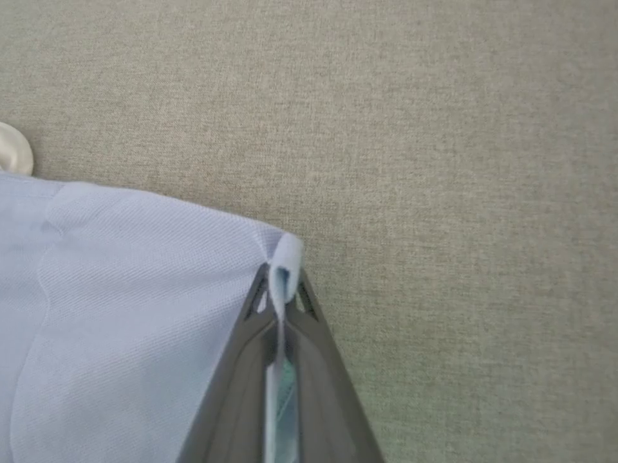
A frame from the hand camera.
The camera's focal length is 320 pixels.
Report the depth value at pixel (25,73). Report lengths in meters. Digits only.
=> 0.190
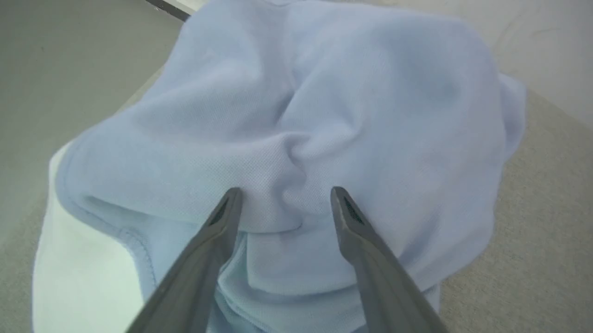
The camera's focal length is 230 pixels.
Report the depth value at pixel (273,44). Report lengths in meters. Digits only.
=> 0.152
